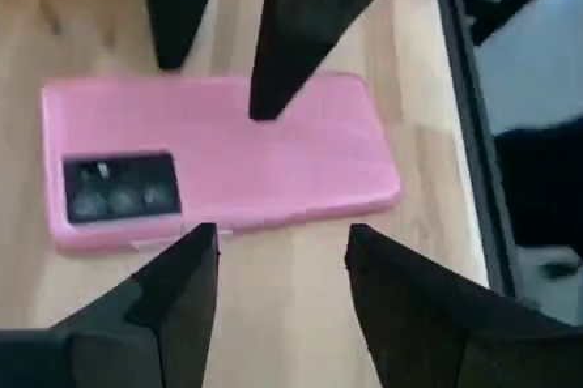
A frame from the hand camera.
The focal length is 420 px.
Question: Sideways, where's the pink phone near (162, 161) compared to the fingertips? Use a full sentence.
Answer: Lining my fingers up with the pink phone near (162, 161) takes a sideways move of 43 millimeters left.

Question: In the direction the fingers point, how far is the pink phone near (162, 161) ahead of the jaws? Use a full sentence.
Answer: For the fingertips to be even with the pink phone near (162, 161), the arm must advance 59 millimeters.

